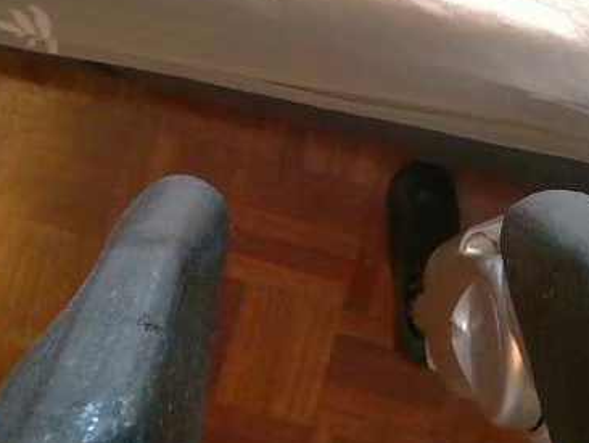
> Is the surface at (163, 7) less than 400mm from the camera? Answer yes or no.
Yes
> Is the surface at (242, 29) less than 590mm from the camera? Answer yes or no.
Yes
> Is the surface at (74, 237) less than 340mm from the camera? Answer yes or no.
No
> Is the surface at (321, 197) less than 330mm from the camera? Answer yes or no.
No
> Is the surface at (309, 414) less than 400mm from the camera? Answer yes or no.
No
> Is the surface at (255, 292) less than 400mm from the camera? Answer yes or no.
No
